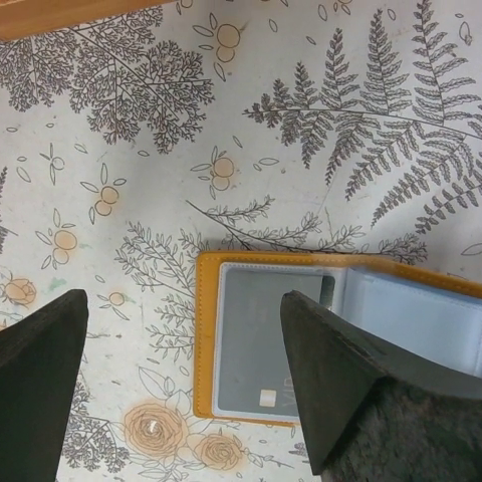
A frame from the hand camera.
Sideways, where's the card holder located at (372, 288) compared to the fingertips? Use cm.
right by 8.9

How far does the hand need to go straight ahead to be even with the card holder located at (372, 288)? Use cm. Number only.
3.4

